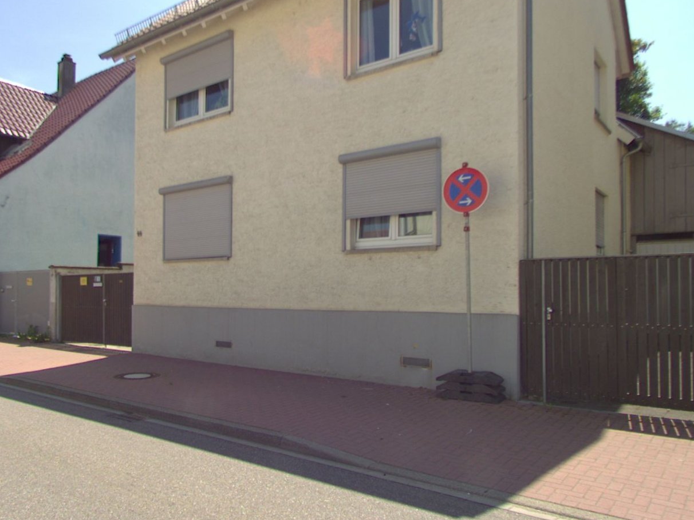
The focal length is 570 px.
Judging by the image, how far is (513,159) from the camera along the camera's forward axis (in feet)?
25.8

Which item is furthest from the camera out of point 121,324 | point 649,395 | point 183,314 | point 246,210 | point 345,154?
point 121,324

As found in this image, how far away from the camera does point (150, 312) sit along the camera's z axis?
38.5 feet

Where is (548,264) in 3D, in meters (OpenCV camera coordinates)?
(2.46, 0.07, 7.58)

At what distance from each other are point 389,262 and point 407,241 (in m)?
0.41

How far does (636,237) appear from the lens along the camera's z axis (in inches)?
594

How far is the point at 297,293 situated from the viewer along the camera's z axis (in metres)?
9.68

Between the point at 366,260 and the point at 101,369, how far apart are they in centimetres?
516

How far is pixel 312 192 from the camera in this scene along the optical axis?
9597 mm

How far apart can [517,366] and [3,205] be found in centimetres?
1595

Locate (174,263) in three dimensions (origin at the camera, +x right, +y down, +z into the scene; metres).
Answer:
(-3.54, 0.06, 11.35)

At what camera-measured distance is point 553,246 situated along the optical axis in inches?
354

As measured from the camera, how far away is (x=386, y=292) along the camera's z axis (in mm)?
8769

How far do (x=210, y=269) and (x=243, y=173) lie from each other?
1893 mm

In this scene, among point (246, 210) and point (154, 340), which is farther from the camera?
point (154, 340)

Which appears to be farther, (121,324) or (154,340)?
(121,324)

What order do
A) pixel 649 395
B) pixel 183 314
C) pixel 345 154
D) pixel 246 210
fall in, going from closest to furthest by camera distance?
1. pixel 649 395
2. pixel 345 154
3. pixel 246 210
4. pixel 183 314

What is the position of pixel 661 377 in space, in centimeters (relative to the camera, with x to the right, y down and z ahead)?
(345, 128, 697)

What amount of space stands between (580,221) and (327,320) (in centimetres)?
471

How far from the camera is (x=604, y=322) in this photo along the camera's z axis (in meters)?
7.29

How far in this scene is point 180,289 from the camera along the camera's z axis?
1126 cm

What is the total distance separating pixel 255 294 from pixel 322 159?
2.60m

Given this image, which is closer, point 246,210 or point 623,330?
point 623,330
